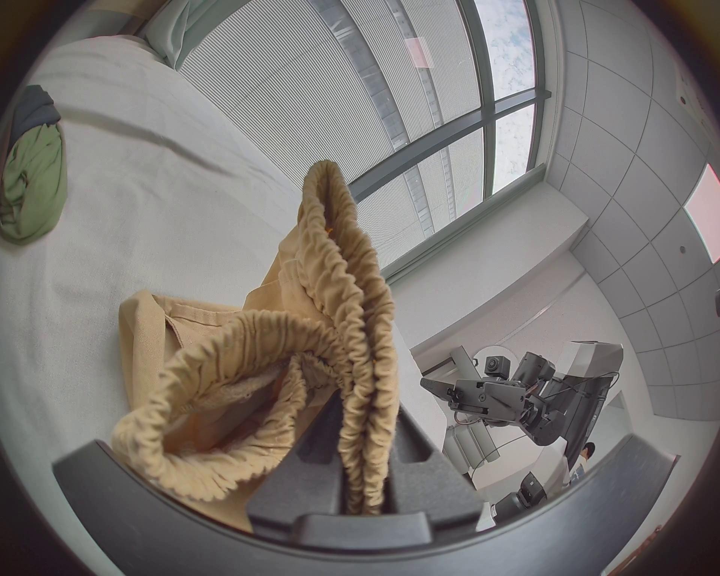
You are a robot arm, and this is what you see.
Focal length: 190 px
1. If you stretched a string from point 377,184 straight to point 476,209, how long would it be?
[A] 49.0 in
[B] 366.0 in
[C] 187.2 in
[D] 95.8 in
A
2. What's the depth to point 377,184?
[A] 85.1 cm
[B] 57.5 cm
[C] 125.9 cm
C
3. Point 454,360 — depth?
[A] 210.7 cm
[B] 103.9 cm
A
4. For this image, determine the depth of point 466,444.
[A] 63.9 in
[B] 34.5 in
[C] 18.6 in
A
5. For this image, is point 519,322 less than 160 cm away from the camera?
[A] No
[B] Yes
A
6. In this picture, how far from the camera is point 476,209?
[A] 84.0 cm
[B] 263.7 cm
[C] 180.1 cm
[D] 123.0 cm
C
